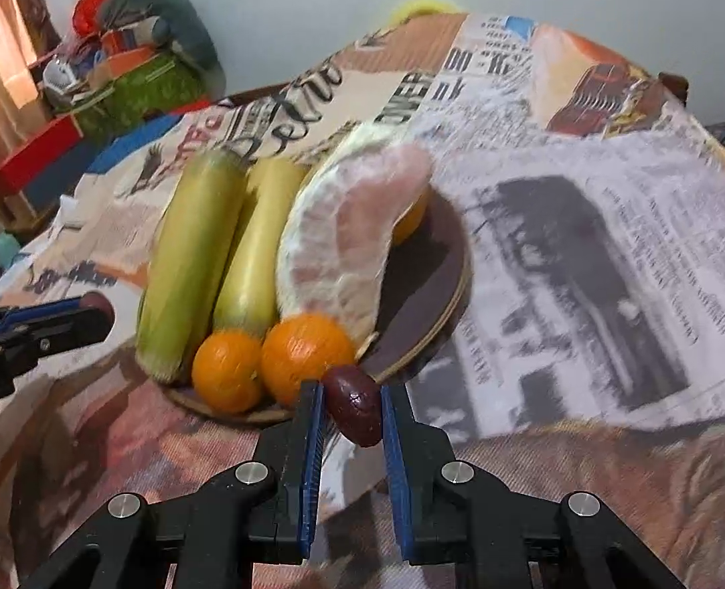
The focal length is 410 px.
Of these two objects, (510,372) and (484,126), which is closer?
(510,372)

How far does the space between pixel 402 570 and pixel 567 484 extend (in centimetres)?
6.6

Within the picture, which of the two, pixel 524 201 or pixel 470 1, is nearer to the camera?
pixel 524 201

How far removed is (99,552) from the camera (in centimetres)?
5.1

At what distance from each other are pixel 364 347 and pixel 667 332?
152 mm

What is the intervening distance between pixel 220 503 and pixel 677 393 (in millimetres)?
189

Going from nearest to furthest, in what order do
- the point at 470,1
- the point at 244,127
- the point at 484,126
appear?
the point at 484,126
the point at 244,127
the point at 470,1

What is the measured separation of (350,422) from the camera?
0.113m

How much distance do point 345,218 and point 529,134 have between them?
23.1 centimetres

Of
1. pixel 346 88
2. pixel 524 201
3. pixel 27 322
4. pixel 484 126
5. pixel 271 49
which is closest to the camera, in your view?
pixel 27 322

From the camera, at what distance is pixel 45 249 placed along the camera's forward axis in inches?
14.96

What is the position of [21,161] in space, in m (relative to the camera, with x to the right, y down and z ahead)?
(-0.889, -0.350, 0.767)

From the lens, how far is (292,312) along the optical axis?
6.85 inches

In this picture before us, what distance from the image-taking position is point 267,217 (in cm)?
20.4

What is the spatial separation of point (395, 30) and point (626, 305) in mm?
549

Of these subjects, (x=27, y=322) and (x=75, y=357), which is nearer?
(x=27, y=322)

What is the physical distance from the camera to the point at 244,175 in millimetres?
197

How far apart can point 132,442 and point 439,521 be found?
166 millimetres

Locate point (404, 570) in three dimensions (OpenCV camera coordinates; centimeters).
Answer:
(1.5, 9.4, 11.8)

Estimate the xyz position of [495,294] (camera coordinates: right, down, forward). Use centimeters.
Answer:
(6.5, 0.0, 19.5)

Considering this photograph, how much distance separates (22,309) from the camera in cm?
16.4

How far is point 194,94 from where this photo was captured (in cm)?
152.4

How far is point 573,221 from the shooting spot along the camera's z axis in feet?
0.724
